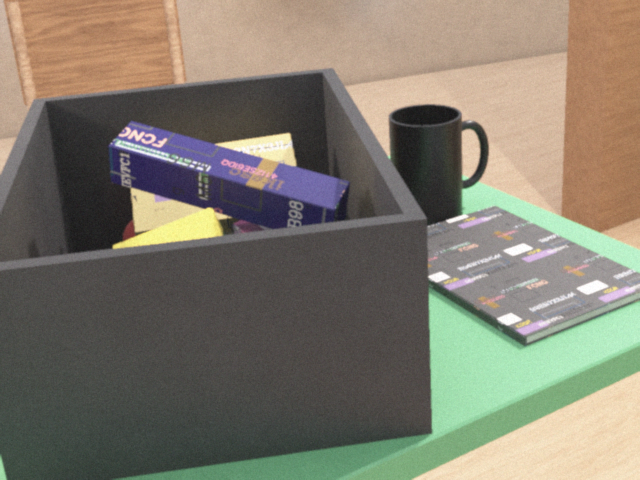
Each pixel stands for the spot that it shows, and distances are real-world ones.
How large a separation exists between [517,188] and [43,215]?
254.4 centimetres

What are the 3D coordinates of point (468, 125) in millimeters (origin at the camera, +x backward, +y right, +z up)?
(-1044, 157, 121)

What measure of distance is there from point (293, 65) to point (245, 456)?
3.807 m

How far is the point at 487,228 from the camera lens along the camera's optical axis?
3.305 feet

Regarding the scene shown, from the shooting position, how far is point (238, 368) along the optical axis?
2.193 feet

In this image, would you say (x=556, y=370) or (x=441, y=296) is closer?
(x=556, y=370)

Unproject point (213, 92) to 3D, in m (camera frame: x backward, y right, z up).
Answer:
(-0.984, -0.106, 0.147)

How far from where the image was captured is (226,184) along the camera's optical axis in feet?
2.563

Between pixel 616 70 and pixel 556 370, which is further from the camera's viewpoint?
pixel 616 70

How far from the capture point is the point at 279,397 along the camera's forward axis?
0.682m

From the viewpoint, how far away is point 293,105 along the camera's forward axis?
1.001m

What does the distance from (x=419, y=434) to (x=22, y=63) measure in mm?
2014

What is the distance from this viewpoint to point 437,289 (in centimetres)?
90.8

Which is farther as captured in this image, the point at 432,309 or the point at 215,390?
the point at 432,309

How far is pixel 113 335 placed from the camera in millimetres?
645

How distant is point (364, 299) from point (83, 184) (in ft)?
1.469

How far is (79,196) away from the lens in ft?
3.308
